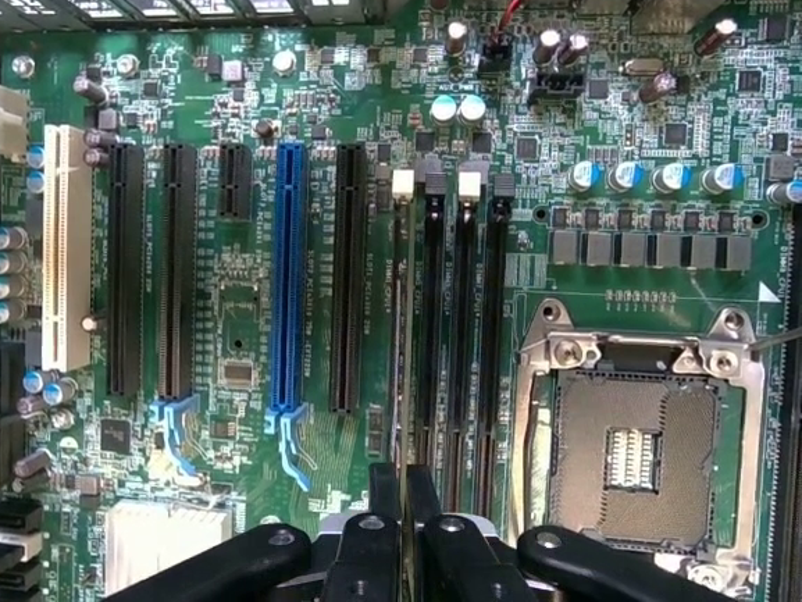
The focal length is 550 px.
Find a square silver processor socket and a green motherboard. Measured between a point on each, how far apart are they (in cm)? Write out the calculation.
Square silver processor socket: pixel (635, 437), depth ≈ 17.8 cm
Green motherboard: pixel (248, 312), depth ≈ 19.6 cm
Gap across the image ≈ 13.6 cm
Depth gap = 19.6 - 17.8 = 1.8 cm
Distance = sqrt(gap across the image^2 + depth gap^2) = sqrt(13.6^2 + 1.8^2) = 13.7 cm
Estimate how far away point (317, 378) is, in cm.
19.4
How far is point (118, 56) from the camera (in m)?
0.199
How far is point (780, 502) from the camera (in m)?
0.173
